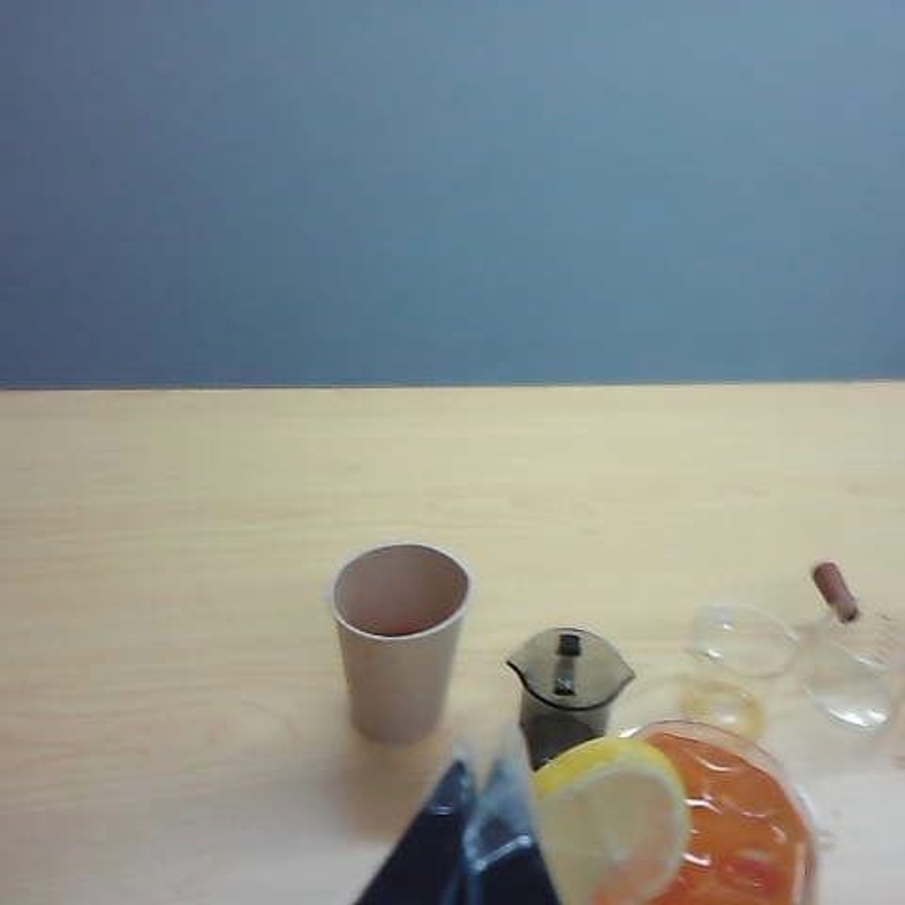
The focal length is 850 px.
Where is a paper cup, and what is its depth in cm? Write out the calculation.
Position in the image: (396, 643)
Opposite edges: (372, 738), (411, 544)
Size in pixels = √((411 - 372)² + (738 - 544)²) = 198 px
True size ≈ 10.8 cm
Depth = focal length · true size / size in pixels = 850 · 10.8 / 198 = 46.4 cm
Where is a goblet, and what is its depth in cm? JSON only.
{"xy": [741, 838], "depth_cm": 24.3}
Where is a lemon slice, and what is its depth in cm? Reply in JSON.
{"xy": [609, 822], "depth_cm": 21.7}
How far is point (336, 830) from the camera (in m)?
0.434
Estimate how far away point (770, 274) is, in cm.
204.8
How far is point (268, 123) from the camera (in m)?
1.635
